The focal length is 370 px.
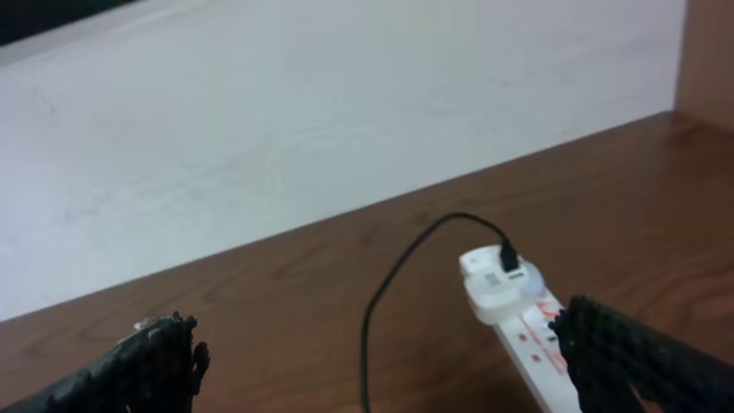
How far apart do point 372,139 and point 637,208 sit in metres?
0.365

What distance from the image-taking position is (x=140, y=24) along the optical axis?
1.508 ft

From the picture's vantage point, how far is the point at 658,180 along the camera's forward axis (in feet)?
1.620

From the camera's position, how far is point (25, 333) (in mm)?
594

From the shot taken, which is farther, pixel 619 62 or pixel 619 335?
pixel 619 62

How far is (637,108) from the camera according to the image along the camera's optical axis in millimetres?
613

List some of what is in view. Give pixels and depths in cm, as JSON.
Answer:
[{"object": "socket strip", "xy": [522, 327], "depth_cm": 34.2}]

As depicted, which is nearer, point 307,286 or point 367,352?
point 367,352

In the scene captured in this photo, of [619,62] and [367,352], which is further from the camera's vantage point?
[619,62]

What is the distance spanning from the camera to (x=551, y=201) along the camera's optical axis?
0.518 m

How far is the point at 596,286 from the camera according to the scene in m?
0.388

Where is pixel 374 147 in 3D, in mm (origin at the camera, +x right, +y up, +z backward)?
(17, 89, -585)

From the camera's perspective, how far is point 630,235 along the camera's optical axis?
1.412 ft

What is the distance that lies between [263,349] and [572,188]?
46.7 centimetres

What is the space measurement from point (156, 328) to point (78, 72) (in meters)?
0.546

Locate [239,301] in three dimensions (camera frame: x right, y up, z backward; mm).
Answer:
(-174, -135, -520)

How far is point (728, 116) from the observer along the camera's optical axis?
540mm

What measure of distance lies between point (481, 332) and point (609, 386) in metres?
0.332
